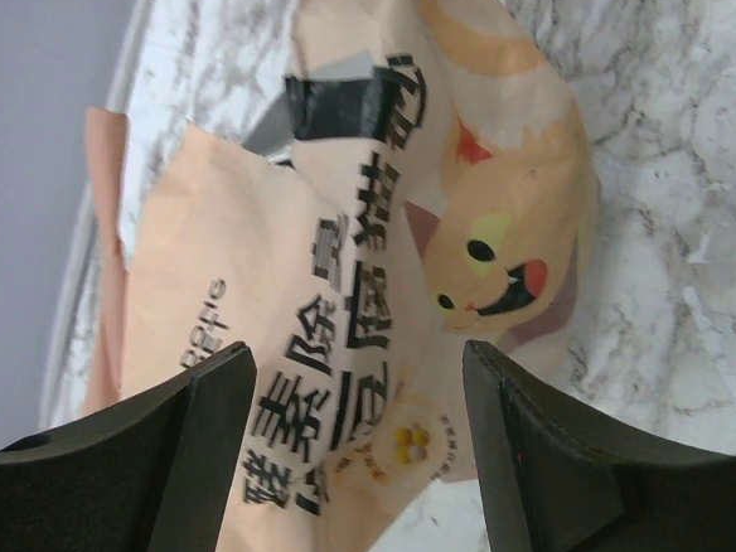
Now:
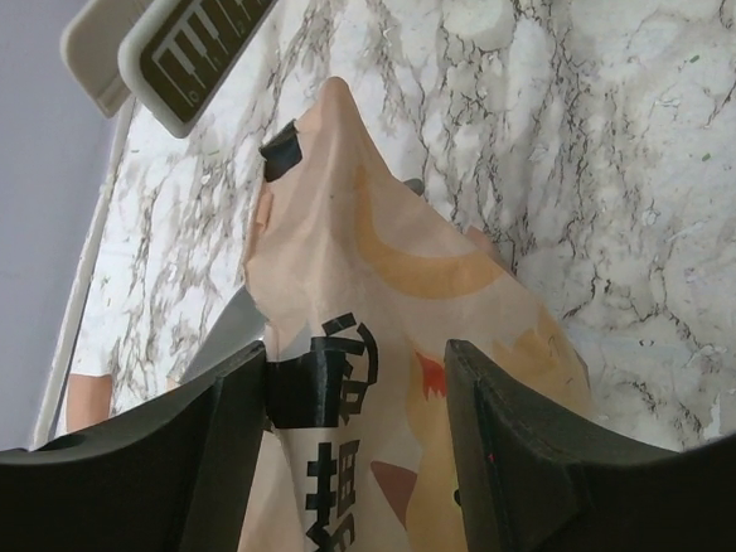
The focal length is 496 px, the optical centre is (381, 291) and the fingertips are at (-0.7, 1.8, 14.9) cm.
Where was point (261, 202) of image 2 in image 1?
out of view
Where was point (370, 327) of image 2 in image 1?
[425, 75]
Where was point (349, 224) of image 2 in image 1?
out of view
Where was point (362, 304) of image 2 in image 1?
[421, 51]
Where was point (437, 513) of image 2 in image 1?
[450, 261]
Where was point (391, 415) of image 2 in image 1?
[427, 164]
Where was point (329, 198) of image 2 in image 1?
out of view
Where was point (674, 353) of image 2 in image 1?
[684, 186]
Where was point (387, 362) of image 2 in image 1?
[432, 113]
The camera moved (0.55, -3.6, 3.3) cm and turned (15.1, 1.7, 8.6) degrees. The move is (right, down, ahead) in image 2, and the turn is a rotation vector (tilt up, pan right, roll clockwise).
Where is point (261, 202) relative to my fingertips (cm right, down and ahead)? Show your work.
Same point in image 1: out of view, so can't triangulate
Estimated depth ≈ 14.7 cm
Right of the camera = (x - centre x) · depth / focal length = (261 - 381) · 14.7 / 496 = -3.6 cm
Down from the camera = (y - centre y) · depth / focal length = (202 - 291) · 14.7 / 496 = -2.6 cm
From the fingertips = (right, down, depth) - fingertips = (-3.6, -2.6, 14.7) - (-0.7, 1.8, 14.9) = (-2.9, -4.4, -0.2) cm
Would the fingertips close on that exact spot? no
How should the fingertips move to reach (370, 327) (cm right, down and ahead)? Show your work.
Same point in image 1: (425, 75)
Lens distortion: small
Without the rotation = (425, 75) rotated by (-15.1, -1.7, -8.6) degrees = (387, 215)
Shift in y = 215 - 327 = -112 px
Pixels from centre = 215 - 291 = -76 px
Depth = (focal length · move down - pixels from centre · move ahead) / shift = (496 · (-3.6) - (-76) · 3.3) / (-112) = (-1785.6 - (-250.8)) / (-112) = -1534.8 / (-112) = 13.7 cm
Right of the camera = (x - centre x) · depth / focal length = (370 - 381) · 13.7 / 496 = -0.3 cm
Down from the camera = (y - centre y) · depth / focal length = (327 - 291) · 13.7 / 496 = 1.0 cm
From the fingertips = (right, down, depth) - fingertips = (-0.3, 1.0, 13.7) - (-0.7, 1.8, 14.9) = (0.4, -0.8, -1.2) cm
Would the fingertips close on that exact spot? maybe
